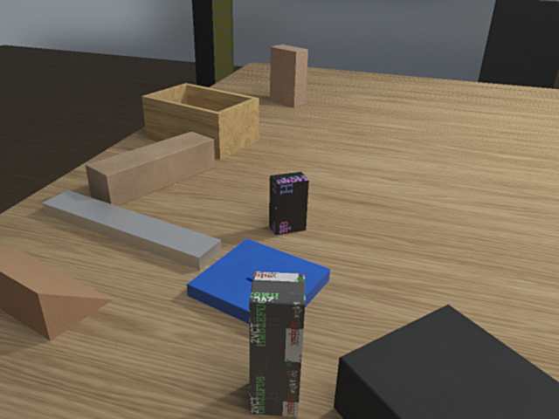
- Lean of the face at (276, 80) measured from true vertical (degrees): 0°
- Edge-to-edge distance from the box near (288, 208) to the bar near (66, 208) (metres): 0.060 m
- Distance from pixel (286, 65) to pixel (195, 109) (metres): 0.272 m
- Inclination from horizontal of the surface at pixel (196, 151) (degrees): 90°
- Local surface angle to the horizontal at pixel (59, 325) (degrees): 90°
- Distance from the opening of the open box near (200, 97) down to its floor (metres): 0.058 m
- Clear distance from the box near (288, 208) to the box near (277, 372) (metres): 0.189 m
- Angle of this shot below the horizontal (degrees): 29°
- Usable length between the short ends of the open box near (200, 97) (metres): 0.127 m
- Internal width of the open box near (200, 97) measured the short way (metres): 0.081 m
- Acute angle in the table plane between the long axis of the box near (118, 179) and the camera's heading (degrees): 40°
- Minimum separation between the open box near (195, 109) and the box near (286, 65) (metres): 0.173 m
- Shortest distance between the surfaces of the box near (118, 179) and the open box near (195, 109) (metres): 0.019 m
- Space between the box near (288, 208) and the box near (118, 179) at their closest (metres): 0.152 m
